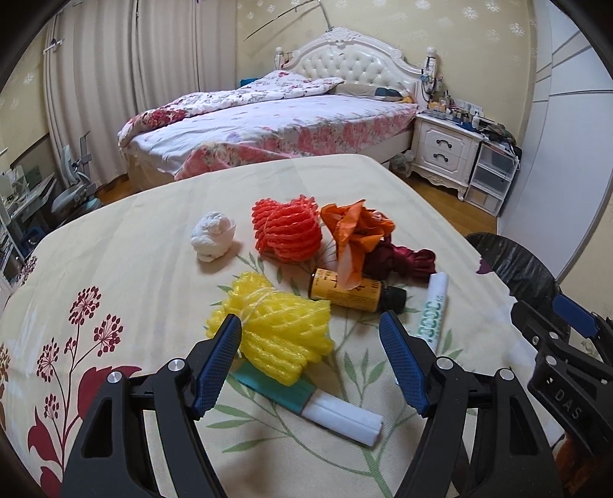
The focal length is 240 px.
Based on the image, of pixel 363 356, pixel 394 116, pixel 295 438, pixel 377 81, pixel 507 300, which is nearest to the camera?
pixel 295 438

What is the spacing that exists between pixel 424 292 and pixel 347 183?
0.197m

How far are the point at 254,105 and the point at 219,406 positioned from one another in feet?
4.402

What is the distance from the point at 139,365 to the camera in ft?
0.426

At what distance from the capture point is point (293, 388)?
0.122 metres

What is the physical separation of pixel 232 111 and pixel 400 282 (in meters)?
1.152

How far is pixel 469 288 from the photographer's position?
181mm

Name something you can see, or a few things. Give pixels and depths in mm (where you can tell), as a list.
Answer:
- white paper wad [213, 241]: 197 mm
- cream floral tablecloth [115, 268]: 202 mm
- yellow foam net [272, 330]
- white-green tube [431, 310]: 153 mm
- green-white tube [326, 406]: 113 mm
- orange foam net [287, 230]

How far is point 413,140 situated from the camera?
1542 millimetres

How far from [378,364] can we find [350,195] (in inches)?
8.53

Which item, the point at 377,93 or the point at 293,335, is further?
the point at 377,93

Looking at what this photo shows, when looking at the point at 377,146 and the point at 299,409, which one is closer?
the point at 299,409

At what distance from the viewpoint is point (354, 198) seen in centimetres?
28.8

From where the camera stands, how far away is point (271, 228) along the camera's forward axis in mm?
181

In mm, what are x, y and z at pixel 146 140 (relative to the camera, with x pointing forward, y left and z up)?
(816, 782, 556)

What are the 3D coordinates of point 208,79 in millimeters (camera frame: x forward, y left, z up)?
(2114, 1270, 2223)

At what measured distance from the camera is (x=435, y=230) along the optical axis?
0.241 m

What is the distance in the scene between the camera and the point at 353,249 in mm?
149
